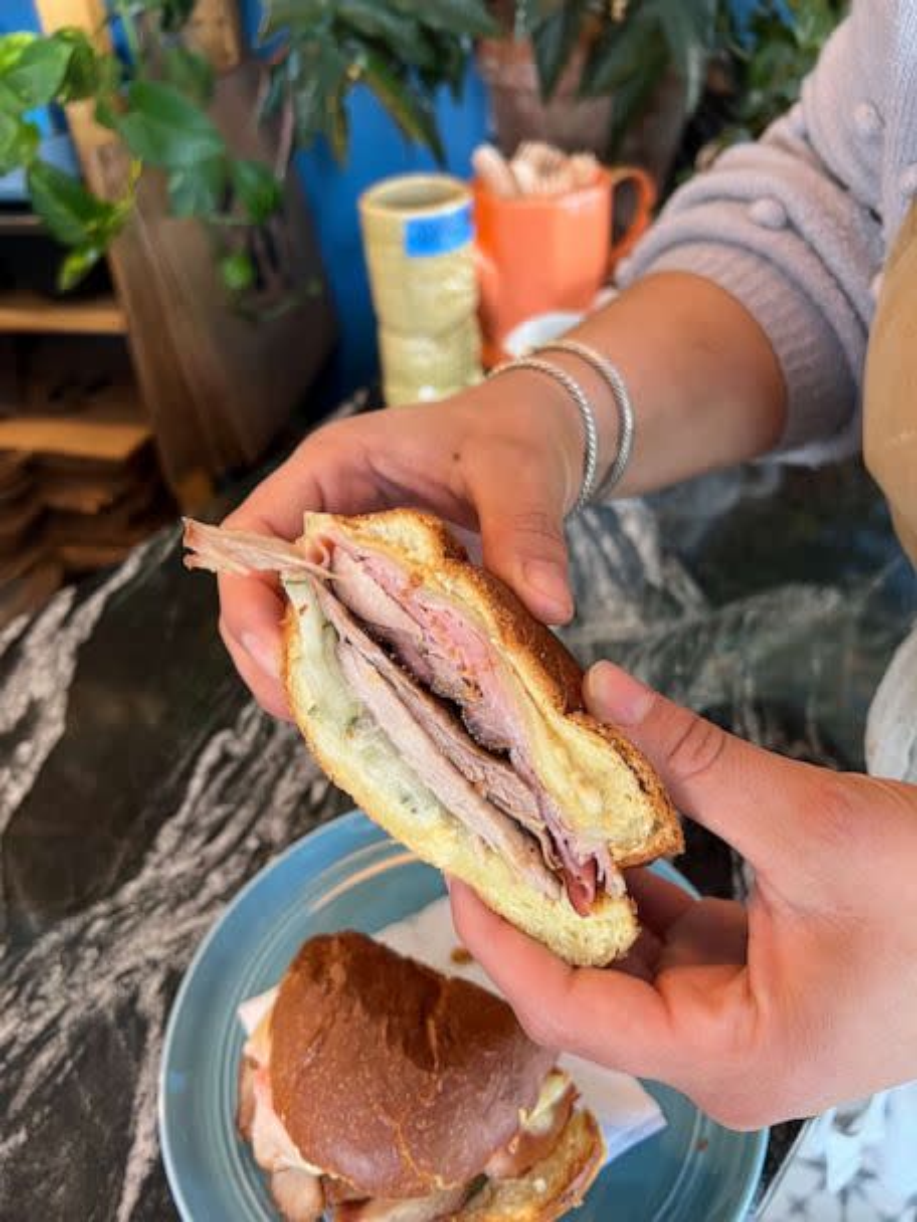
> How far off is the sliced roast pork at (415,700) from whoever took this picture in millimetres? Reply in plain English.
Somewhere near 349 mm.
> quick check: the bread crust at (509,638) or the ribbed cuff closer to cam? Reply in plain English.
I'd say the bread crust.
> wondering how long the sliced roast pork at (415,700) is
I need it in millimetres. Reply in plain English.
About 124 mm.
> Is it the sandwich at (459,724) or the bread crust at (509,638) that's larger? Reply in plain English.
The sandwich is the larger one.
